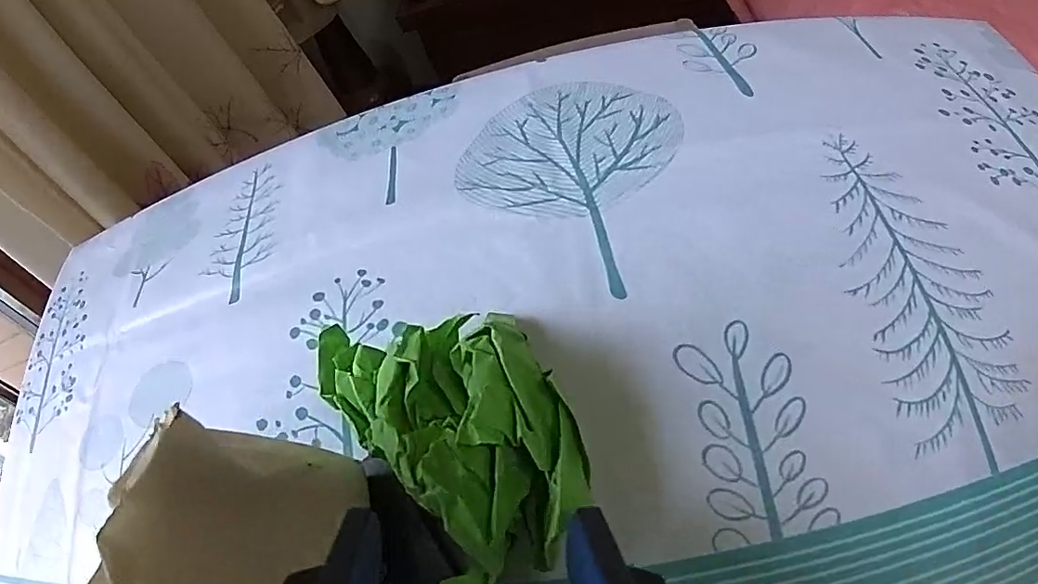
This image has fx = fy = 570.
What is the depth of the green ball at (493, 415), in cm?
15.0
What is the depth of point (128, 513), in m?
0.108
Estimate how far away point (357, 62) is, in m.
0.948
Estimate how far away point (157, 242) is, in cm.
29.5
